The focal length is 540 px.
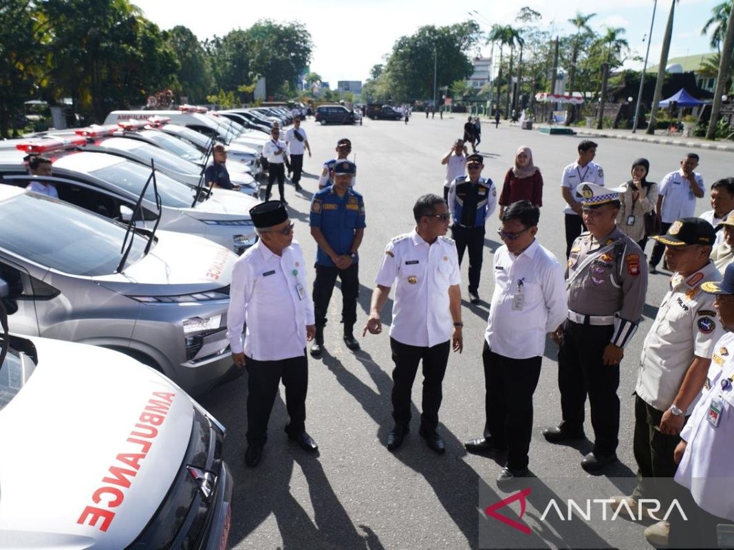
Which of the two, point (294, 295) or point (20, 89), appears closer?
point (294, 295)

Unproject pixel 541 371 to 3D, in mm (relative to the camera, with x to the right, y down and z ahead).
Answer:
(1567, 868, 4911)

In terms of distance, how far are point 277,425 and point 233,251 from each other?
2.67 meters

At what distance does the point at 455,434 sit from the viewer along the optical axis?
3.98 metres

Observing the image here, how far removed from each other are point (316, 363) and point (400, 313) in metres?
1.60

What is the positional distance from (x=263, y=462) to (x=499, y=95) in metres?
64.1

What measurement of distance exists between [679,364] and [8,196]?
15.9 feet

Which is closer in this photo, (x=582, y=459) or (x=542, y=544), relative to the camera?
(x=542, y=544)

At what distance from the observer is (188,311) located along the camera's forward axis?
12.6 feet

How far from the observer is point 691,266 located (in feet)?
9.42

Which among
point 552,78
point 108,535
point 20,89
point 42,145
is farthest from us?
point 552,78

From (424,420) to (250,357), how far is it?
131 cm

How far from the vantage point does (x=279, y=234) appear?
3.37 m

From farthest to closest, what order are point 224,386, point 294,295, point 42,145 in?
point 42,145 > point 224,386 > point 294,295

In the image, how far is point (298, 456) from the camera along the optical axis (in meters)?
3.72

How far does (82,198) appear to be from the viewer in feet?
20.6

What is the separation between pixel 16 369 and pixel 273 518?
5.24 feet

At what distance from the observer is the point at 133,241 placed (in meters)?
4.56

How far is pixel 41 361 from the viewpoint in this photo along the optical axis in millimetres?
2695

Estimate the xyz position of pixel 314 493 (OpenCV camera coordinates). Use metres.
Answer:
(-0.33, 1.35, 3.34)

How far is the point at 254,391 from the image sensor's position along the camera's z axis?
11.6 ft

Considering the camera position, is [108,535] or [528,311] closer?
[108,535]

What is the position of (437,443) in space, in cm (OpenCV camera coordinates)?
(49, 117, 375)
